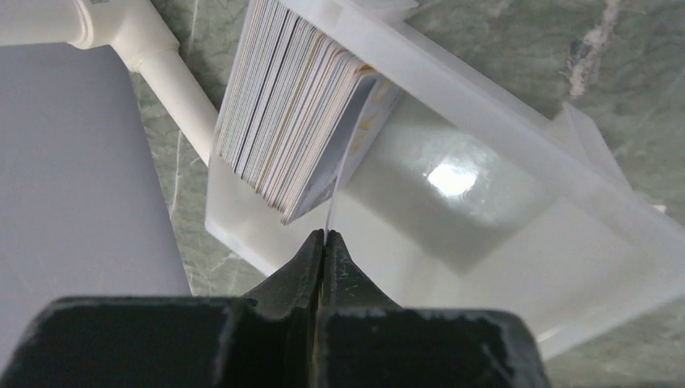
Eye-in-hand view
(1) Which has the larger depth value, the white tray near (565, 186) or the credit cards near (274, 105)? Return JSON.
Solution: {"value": "credit cards"}
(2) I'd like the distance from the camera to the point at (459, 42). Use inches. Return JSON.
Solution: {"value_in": 6.2}
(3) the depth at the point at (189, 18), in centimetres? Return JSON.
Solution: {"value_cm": 20.8}
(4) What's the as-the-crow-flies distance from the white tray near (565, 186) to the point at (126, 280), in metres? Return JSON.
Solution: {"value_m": 0.338}
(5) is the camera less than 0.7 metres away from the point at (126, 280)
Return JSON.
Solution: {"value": true}
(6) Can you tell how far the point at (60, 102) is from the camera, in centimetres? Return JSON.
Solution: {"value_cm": 22.7}
